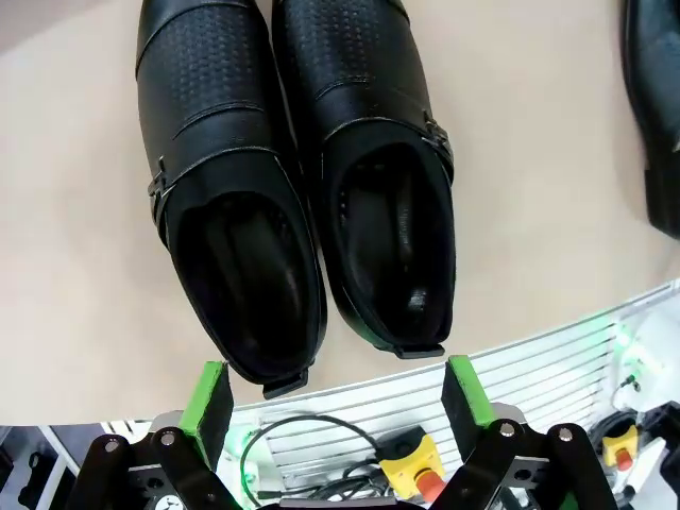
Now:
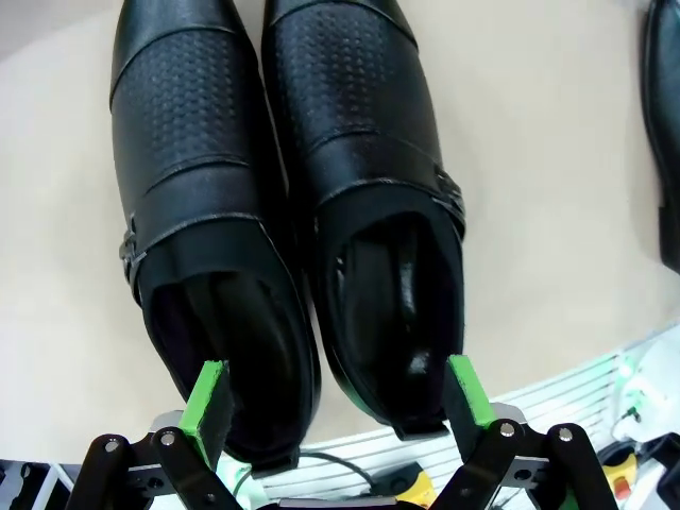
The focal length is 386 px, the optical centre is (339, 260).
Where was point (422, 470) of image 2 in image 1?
[425, 434]
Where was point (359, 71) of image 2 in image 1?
[357, 37]
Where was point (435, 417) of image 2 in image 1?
[432, 338]
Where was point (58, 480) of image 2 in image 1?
[67, 468]
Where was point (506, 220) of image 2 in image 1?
[495, 175]
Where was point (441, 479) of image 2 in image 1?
[445, 445]
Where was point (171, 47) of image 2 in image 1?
[194, 19]
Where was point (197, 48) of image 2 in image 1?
[217, 20]
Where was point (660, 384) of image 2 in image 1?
[657, 352]
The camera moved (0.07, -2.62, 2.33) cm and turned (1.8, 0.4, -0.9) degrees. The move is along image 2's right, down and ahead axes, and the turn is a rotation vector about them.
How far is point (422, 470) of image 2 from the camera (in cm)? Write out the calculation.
Match in image 1: (425, 434)
Lens distortion: too large to triangulate
Depth by eye ≈ 47.6 cm
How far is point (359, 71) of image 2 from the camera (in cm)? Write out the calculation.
Match in image 1: (357, 37)
Lens distortion: too large to triangulate
Depth by eye ≈ 15.1 cm
